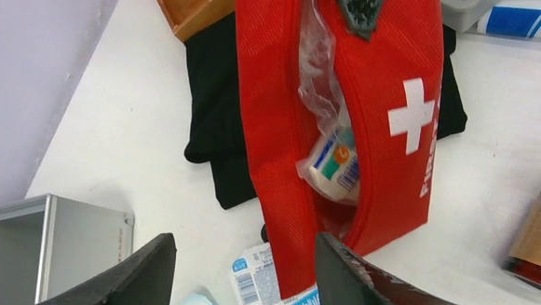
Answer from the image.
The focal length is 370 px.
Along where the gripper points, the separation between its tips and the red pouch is 2.7 inches.
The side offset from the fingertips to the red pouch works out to 2.7 inches to the right.
